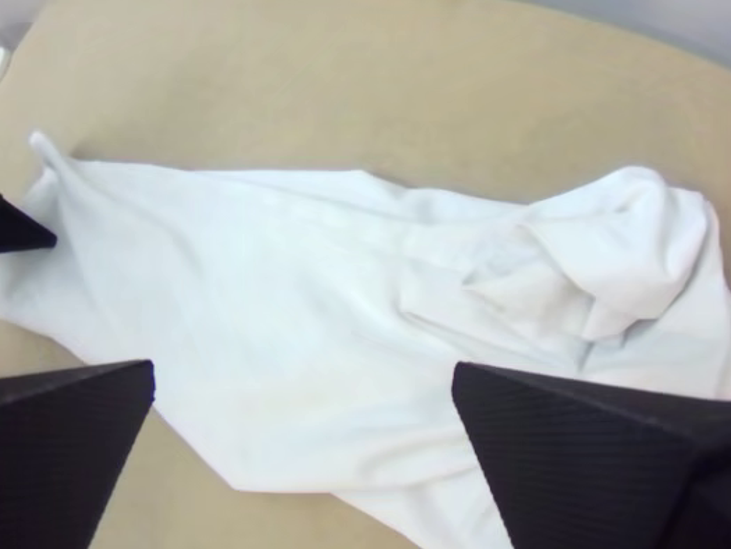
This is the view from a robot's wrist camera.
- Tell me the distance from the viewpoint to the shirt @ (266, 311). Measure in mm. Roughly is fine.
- 293 mm
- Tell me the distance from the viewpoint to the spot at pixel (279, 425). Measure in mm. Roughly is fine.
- 274 mm
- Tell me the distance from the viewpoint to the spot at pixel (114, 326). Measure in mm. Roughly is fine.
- 324 mm
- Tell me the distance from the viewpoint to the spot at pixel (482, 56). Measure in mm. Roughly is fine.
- 322 mm
